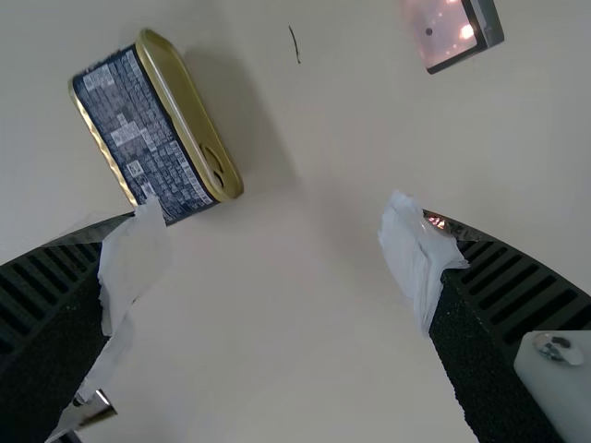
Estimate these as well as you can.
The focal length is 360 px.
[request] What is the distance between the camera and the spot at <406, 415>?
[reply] Roughly 28.7 centimetres.
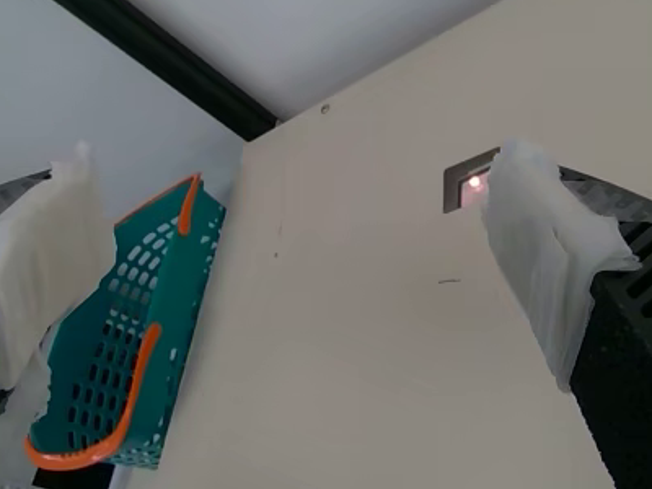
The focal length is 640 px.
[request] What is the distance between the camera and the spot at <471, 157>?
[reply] Roughly 58.8 centimetres.
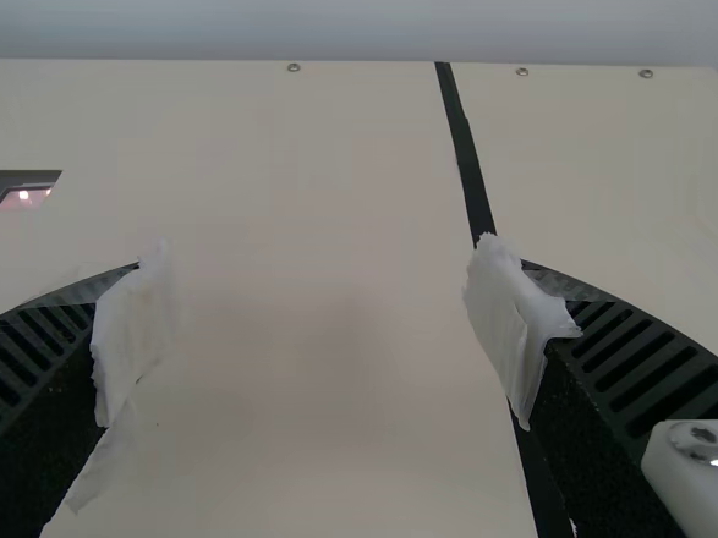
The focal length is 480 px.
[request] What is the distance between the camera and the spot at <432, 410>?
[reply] Roughly 28.8 centimetres.
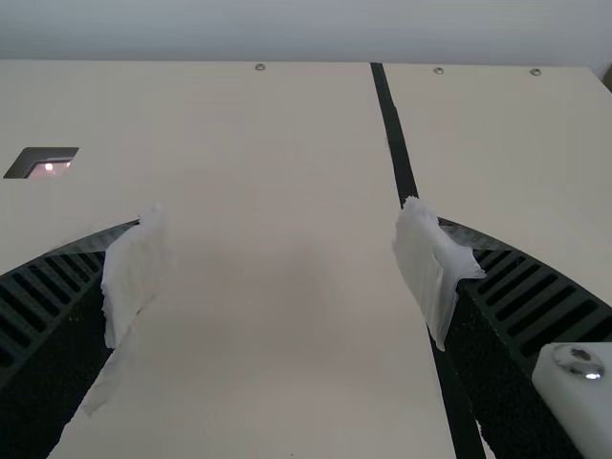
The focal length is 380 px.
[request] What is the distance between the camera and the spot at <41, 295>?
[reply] Roughly 7.7 centimetres.
